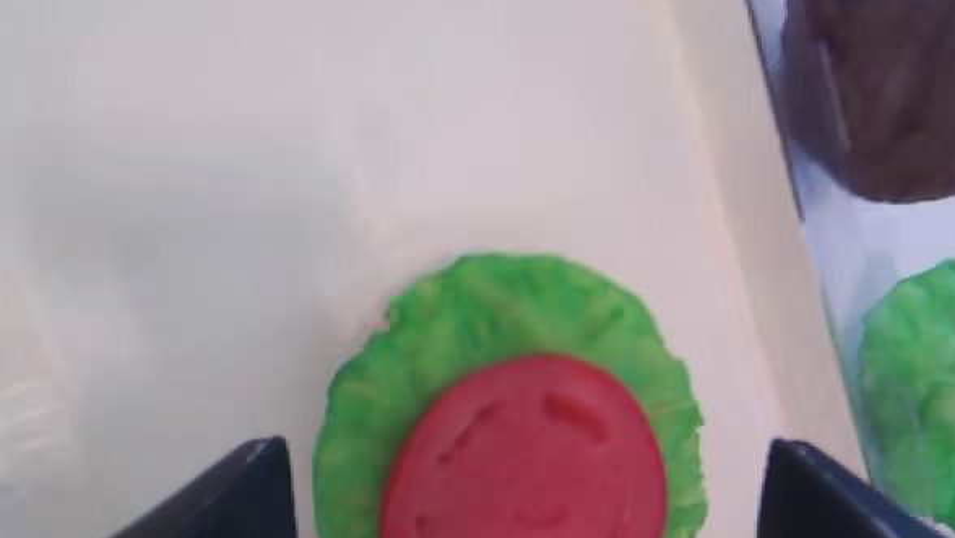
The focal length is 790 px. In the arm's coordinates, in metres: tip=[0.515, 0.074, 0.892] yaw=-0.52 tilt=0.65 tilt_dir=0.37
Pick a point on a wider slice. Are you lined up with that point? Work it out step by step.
Wider slice: at (525, 501)
Going straight down, the gripper lands at: (367, 433)
Offset right in the image: about 0.036 m
Offset up in the image: about -0.017 m
Image right, in the arm's axes = (cos(yaw), sin(yaw)) = (cos(-0.52), sin(-0.52)) = (0.868, -0.497)
Image up, in the arm's axes = (-sin(yaw), cos(yaw)) = (0.497, 0.868)
Move = offset right * image right + offset up * image up = 0.036 * (0.868, -0.497) + (-0.017) * (0.497, 0.868) = (0.023, -0.033) m
Target = tip + move = (0.515, 0.074) + (0.023, -0.033) = (0.538, 0.041) m
Length of the move = sqrt(0.023^2 + (-0.033)^2) = 0.040 m
Lined up (within 0.02 m)? 0.040 >= 0.02, so no
